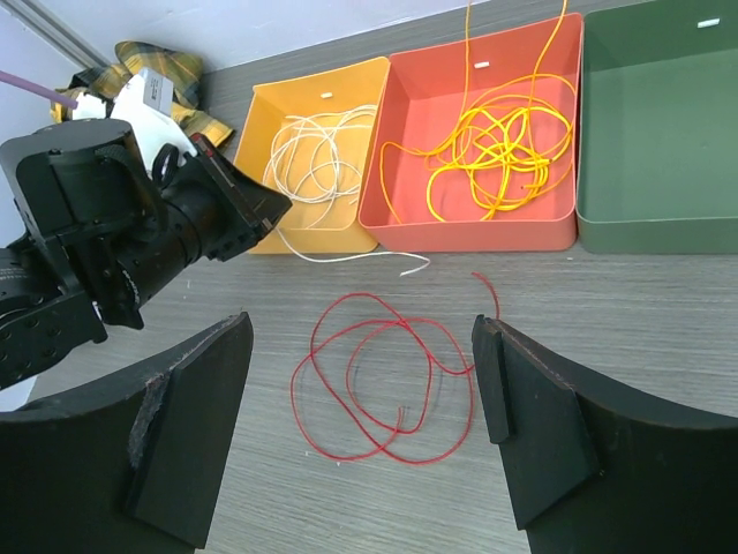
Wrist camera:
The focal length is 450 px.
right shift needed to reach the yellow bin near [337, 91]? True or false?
False
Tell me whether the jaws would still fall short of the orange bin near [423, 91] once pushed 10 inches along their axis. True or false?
True
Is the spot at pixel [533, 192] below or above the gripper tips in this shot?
Above
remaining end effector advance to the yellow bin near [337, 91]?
Around 16.5 inches
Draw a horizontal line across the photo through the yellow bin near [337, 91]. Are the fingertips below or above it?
Below
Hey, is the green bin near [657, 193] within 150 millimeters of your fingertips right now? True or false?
False
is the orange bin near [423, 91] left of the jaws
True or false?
False
